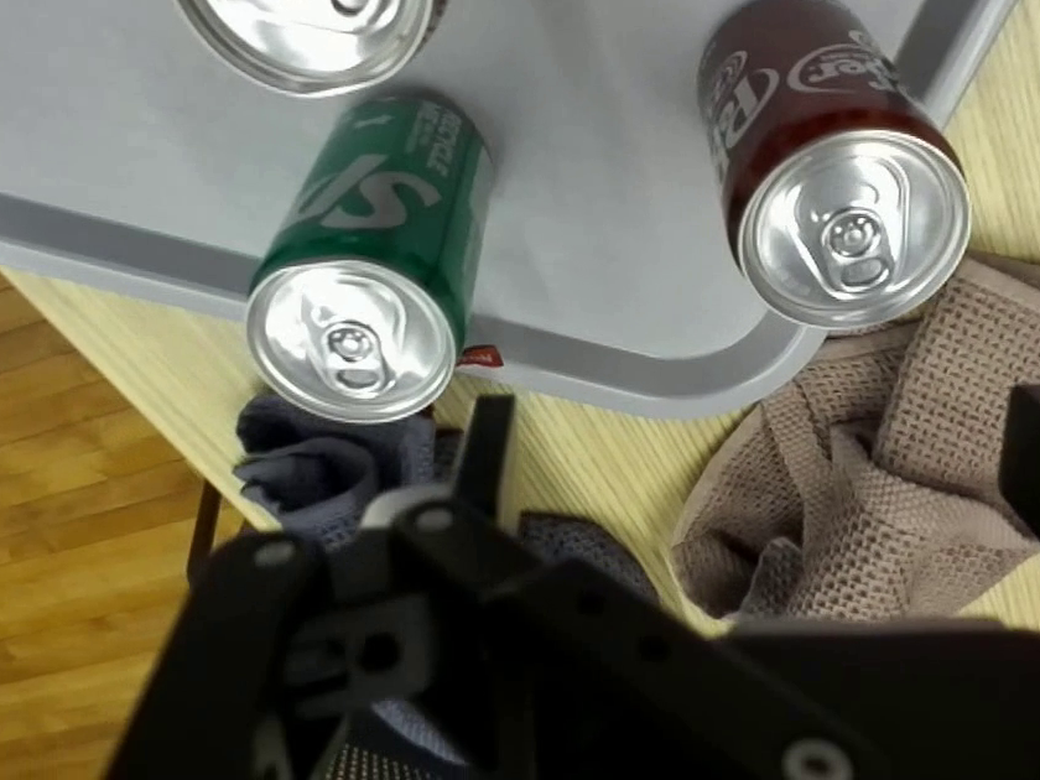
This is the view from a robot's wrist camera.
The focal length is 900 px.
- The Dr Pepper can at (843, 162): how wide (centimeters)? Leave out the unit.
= 5.1
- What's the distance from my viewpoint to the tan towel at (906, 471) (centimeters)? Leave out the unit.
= 33.3
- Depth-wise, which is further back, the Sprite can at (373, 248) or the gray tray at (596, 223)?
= gray tray
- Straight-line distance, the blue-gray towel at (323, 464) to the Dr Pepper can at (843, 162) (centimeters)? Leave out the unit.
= 24.9
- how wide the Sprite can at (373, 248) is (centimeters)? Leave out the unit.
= 5.2
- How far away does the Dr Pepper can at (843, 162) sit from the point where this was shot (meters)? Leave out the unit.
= 0.203
